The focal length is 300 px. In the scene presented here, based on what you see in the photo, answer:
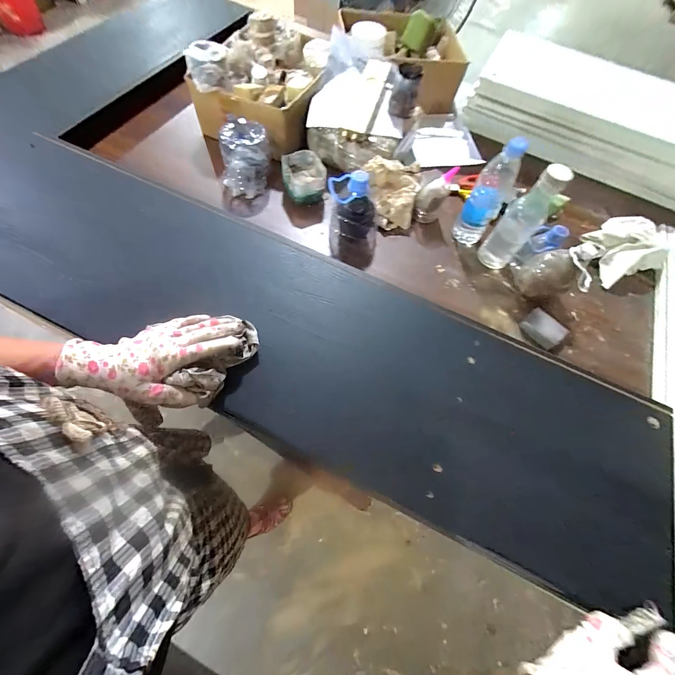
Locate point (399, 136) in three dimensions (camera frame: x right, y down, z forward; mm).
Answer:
(137, -442, 671)

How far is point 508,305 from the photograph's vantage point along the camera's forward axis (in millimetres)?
619

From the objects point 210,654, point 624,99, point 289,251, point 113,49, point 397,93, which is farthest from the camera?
point 210,654

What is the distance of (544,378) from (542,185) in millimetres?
323

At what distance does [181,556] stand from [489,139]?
1.069 metres

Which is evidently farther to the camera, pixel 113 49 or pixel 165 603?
pixel 113 49

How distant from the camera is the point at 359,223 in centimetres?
61.2

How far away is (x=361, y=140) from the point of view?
63.1 cm

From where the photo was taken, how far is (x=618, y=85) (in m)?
0.723

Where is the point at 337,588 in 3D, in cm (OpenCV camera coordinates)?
(0.1, 87.9, 106.7)

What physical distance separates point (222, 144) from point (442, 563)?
1463 mm

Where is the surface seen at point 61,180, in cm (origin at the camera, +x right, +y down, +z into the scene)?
(-46.0, -26.1, 50.7)

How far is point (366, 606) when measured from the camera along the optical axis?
104.2cm

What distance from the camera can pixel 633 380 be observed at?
552mm

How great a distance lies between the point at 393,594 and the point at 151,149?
150.4 centimetres

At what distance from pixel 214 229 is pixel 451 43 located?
0.888 m

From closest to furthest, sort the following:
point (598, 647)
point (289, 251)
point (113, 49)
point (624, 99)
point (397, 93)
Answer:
point (598, 647) < point (289, 251) < point (397, 93) < point (624, 99) < point (113, 49)

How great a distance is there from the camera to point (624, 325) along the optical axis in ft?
1.970

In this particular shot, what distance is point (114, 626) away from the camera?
0.599 feet

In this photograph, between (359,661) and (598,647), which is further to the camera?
(359,661)

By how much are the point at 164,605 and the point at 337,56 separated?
3.273ft

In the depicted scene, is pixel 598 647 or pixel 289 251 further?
pixel 289 251

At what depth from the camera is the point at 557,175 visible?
1.555 ft
